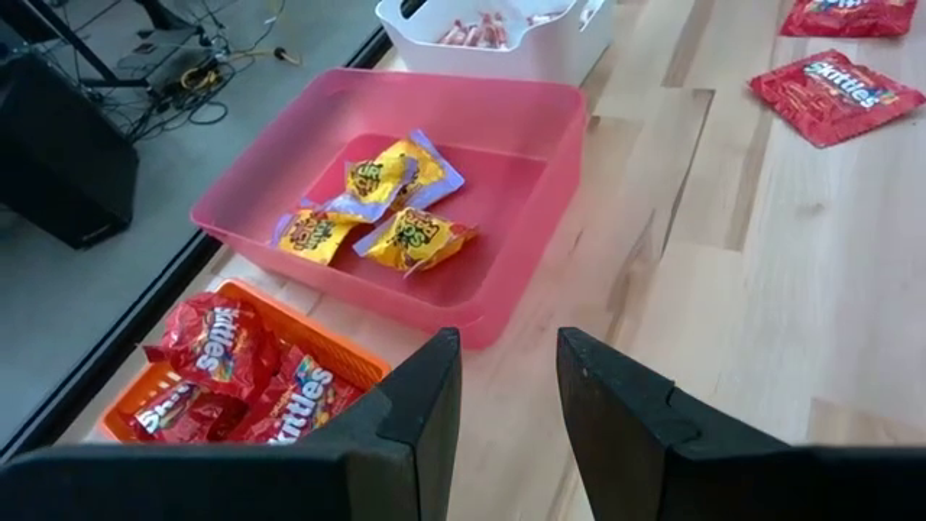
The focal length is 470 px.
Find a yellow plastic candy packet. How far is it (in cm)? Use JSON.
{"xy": [415, 239], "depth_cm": 31.8}
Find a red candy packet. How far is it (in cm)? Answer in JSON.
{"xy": [220, 352], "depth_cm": 26.3}
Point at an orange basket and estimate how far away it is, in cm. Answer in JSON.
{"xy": [355, 363], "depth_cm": 25.6}
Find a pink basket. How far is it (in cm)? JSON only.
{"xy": [502, 125], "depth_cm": 37.0}
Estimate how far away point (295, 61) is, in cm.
257.6
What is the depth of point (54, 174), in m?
1.803
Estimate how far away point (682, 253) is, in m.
0.297
